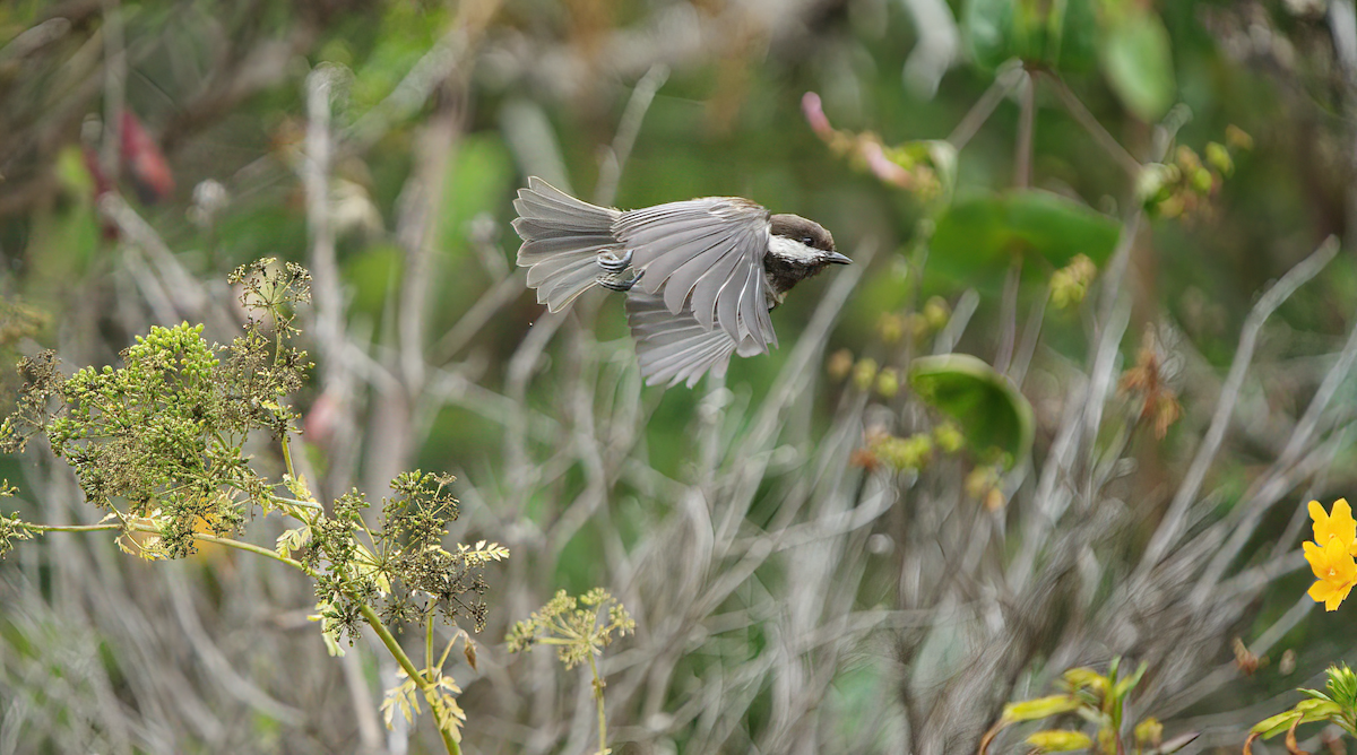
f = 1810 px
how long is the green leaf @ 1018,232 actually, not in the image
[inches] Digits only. 3.4
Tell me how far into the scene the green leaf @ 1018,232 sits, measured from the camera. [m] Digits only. 0.833
